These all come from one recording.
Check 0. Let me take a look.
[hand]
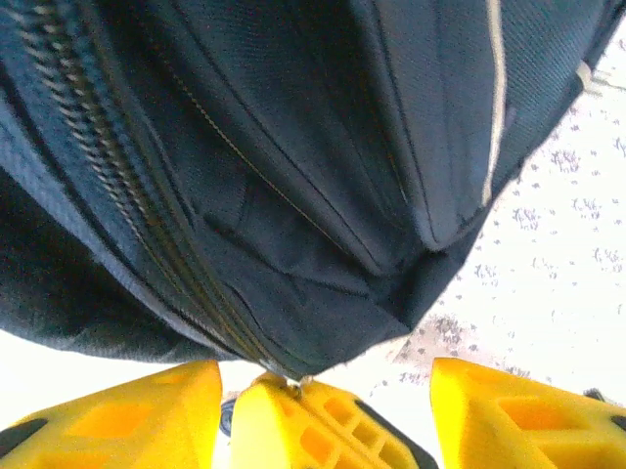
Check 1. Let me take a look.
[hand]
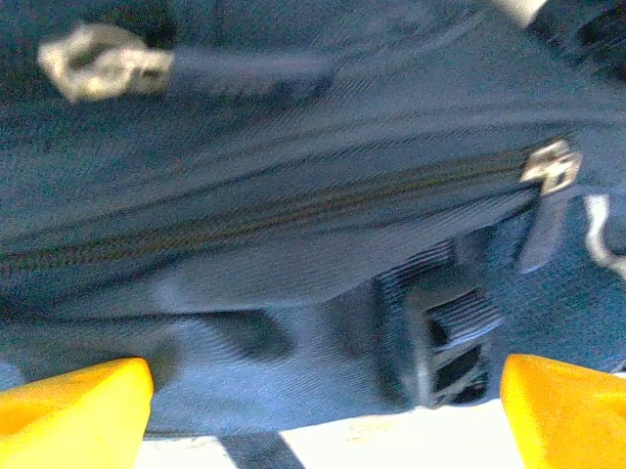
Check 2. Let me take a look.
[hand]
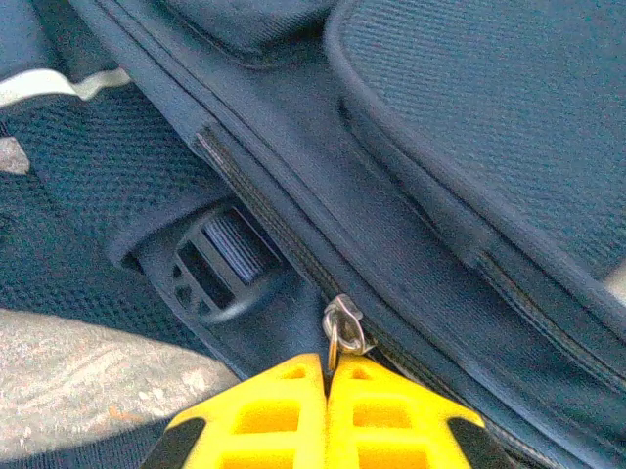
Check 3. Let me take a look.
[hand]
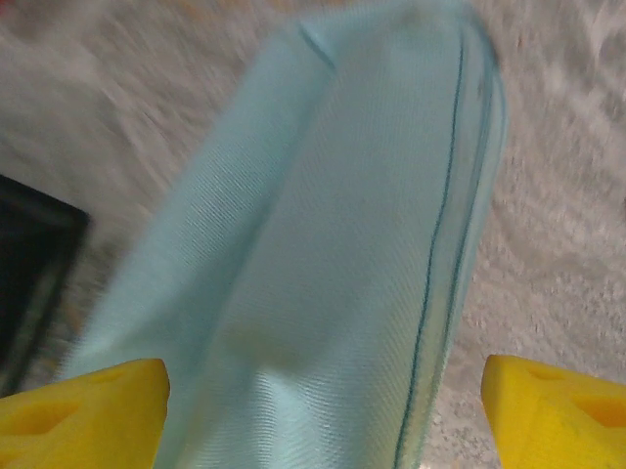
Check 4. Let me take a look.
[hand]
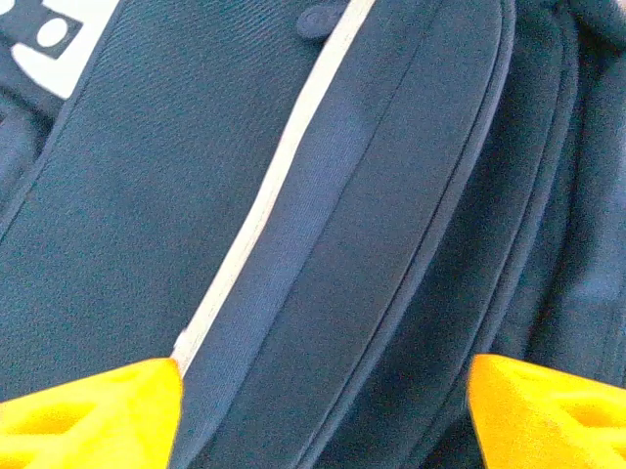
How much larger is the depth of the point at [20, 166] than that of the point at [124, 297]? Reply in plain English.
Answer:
Looks like 30 mm.
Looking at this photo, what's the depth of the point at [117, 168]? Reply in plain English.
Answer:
155 mm from the camera.
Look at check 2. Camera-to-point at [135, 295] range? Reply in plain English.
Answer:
It's about 169 mm away.
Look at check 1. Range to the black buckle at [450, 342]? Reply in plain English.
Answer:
Roughly 103 mm.
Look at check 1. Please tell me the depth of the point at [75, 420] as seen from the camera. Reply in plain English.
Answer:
Looks like 68 mm.
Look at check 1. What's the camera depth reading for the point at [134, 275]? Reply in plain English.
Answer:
86 mm from the camera.
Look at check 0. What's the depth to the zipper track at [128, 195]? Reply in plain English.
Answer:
About 65 mm.
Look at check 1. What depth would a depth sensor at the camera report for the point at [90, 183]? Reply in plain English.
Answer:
I'd say 80 mm.
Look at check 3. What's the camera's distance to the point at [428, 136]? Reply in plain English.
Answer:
That's 120 mm.
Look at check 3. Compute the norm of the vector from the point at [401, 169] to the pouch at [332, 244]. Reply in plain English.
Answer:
I'd say 31 mm.
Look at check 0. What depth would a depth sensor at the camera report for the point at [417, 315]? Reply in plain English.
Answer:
About 192 mm.
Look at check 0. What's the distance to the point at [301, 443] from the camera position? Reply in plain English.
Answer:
I'd estimate 117 mm.
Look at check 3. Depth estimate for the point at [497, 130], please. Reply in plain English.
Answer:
It's roughly 126 mm from the lens.
